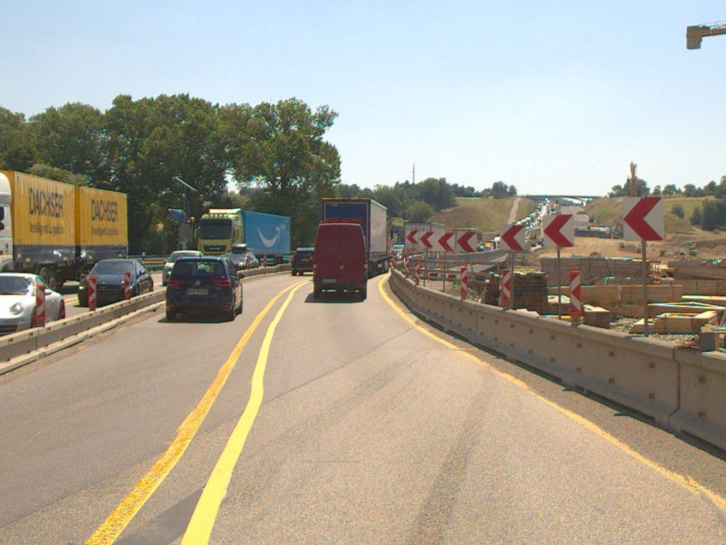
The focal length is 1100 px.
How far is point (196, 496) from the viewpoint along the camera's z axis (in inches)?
301

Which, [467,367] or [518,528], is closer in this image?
[518,528]

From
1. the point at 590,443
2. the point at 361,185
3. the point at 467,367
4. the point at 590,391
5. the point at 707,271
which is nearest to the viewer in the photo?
the point at 590,443

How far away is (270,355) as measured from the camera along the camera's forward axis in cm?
1950

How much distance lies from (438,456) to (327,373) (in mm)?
7454

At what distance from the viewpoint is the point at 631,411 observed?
11.9 metres

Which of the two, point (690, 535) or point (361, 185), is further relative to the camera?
point (361, 185)

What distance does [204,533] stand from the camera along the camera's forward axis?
21.4 ft

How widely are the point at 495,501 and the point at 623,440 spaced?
3.04 m

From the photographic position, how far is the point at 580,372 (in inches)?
576

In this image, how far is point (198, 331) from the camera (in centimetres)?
2527

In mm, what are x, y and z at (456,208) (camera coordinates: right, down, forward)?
(2765, -1804, 32381)

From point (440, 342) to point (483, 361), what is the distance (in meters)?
4.16

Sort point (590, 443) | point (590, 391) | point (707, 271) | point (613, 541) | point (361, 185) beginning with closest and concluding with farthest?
point (613, 541) → point (590, 443) → point (590, 391) → point (707, 271) → point (361, 185)

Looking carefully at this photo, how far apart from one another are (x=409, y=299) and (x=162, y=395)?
23817mm

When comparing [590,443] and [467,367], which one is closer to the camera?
[590,443]

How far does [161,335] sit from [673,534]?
18.7m

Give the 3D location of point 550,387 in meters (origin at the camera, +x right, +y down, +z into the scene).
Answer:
(2.44, 1.43, 14.24)

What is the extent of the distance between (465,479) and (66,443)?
390 centimetres

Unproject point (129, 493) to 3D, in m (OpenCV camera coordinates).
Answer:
(-1.64, 1.48, 7.83)

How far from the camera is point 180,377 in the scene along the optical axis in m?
15.8

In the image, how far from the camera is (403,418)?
1147cm

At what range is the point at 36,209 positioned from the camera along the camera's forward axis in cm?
3725
